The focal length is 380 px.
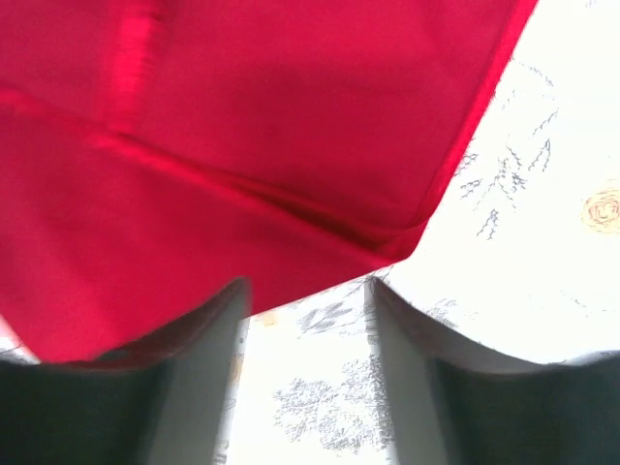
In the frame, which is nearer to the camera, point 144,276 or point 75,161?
point 75,161

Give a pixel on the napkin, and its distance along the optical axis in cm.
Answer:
(241, 145), 19.4 cm

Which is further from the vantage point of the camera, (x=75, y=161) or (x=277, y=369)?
(x=277, y=369)

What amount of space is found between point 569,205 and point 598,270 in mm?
44

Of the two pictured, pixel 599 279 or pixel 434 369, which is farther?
pixel 599 279

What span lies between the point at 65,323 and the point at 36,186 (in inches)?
3.40

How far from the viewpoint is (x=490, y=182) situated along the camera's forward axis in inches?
7.78

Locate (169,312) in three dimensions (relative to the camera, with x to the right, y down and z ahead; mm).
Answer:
(-85, 45, 228)

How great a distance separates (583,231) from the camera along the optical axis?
0.204 m

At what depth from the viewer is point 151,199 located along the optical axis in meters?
0.205

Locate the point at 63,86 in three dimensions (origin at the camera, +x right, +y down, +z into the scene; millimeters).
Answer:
(-123, -75, 187)

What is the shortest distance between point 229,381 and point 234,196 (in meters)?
0.109

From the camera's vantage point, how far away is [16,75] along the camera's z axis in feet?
0.609

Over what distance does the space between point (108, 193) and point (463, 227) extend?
0.634 ft

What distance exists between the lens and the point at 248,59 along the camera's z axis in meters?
0.180

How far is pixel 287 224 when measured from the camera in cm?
20.7

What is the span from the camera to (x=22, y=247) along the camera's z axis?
0.716 ft

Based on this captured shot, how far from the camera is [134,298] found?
0.740 ft
